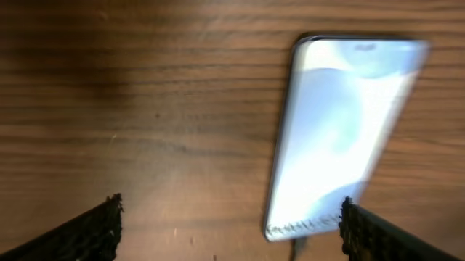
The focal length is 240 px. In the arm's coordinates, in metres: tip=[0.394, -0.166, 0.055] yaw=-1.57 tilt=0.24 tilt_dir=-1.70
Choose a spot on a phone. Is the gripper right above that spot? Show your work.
Phone: pixel (354, 72)
Spot straight below the gripper: (209, 146)
Offset right in the picture ≈ 0.078 m
Offset up in the picture ≈ 0.044 m
Picture right, in the arm's axes = (cos(yaw), sin(yaw)) = (cos(-1.57), sin(-1.57)) = (0.001, -1.000)
Picture up, in the arm's axes = (-sin(yaw), cos(yaw)) = (1.000, 0.001)
Move = offset right · picture right + offset up · picture up = 0.078 · (0.001, -1.000) + 0.044 · (1.000, 0.001) = (0.044, -0.078) m
Target = tip + move = (0.394, -0.166) + (0.044, -0.078) = (0.438, -0.244) m
Length of the move = √(0.044² + (-0.078)²) = 0.090 m
Lined up (within 0.02 m)? 0.090 ≥ 0.02, so no
